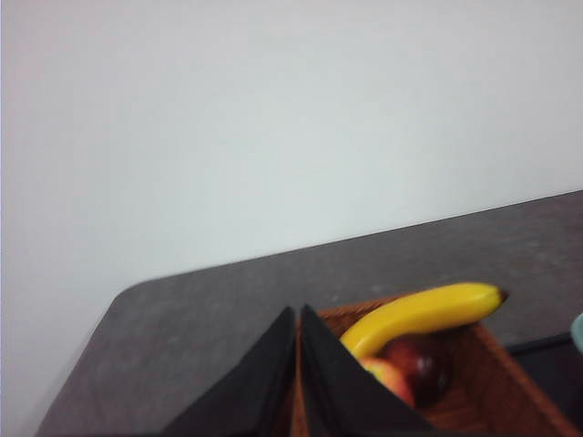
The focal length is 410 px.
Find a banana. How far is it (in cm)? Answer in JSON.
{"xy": [452, 305], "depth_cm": 40.1}
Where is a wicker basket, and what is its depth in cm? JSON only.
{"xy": [490, 398], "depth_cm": 36.5}
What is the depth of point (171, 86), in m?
0.65
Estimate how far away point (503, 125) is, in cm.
76.6
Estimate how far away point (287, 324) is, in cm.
10.8
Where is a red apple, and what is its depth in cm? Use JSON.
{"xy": [383, 370], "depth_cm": 35.1}
